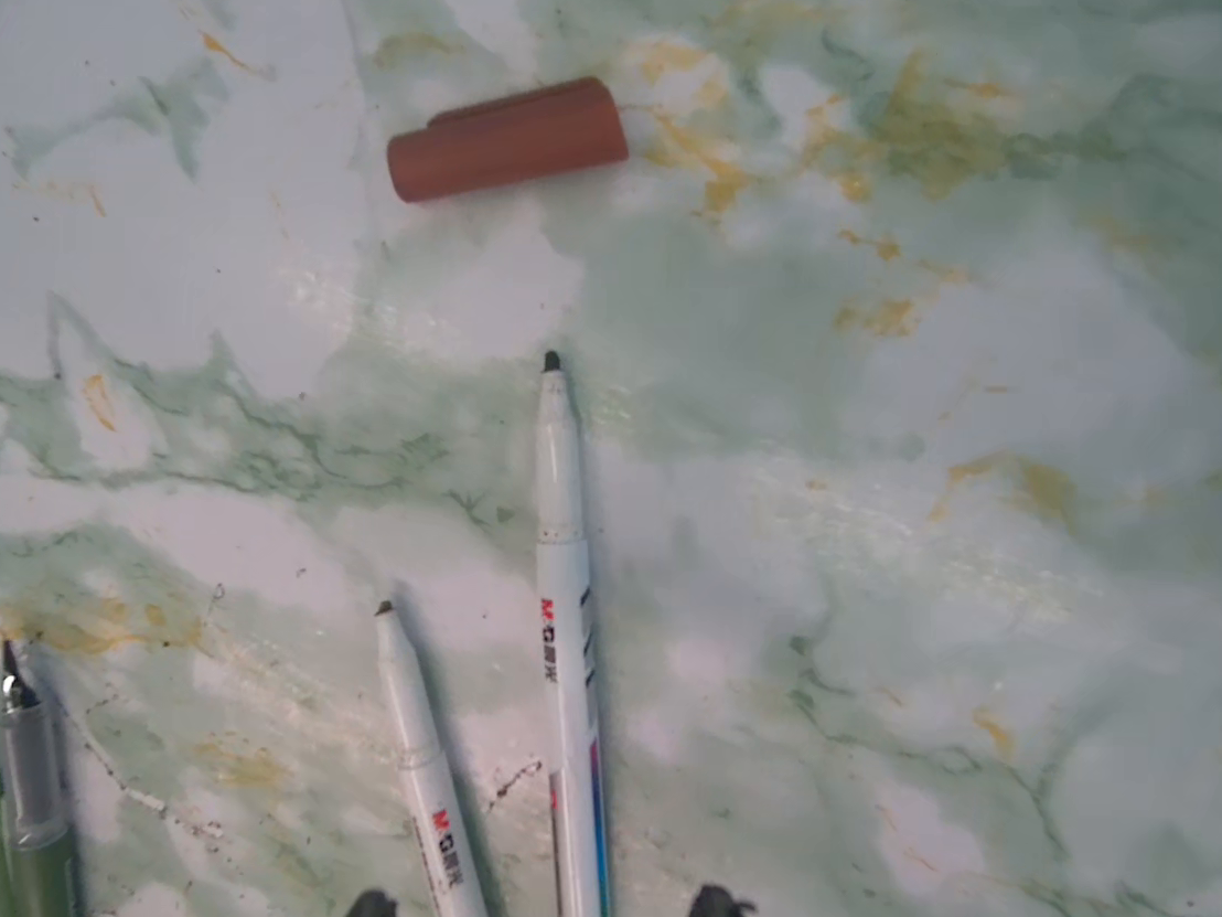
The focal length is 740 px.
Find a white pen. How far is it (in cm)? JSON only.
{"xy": [561, 533], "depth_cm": 13.8}
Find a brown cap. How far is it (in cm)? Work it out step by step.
Location: (539, 132)
Endpoints: (389, 163), (619, 116)
Size in the image = sqrt((619 - 389)**2 + (163 - 116)**2) = 235 px
Physical size ~ 4.1 cm
Distance from the camera = focal length * physical size / size in the image = 740 * 4.1 / 235 = 12.9 cm
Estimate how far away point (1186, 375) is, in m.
0.121
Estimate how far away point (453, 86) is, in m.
0.137
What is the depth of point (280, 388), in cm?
15.1
